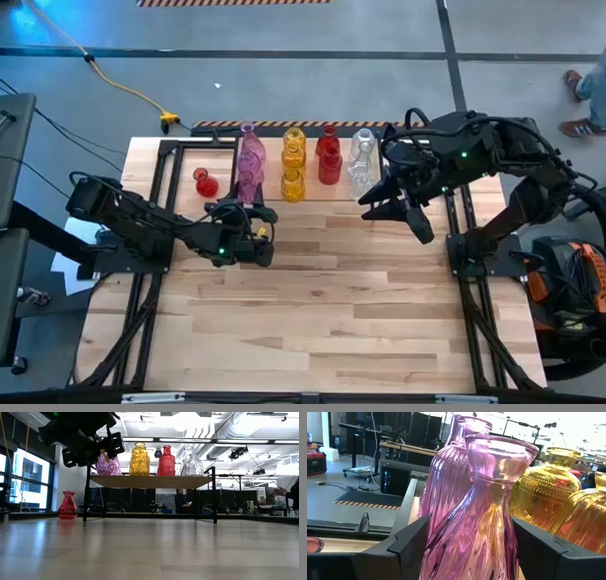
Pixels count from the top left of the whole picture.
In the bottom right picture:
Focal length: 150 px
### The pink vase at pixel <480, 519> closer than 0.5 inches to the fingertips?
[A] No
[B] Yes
[A]

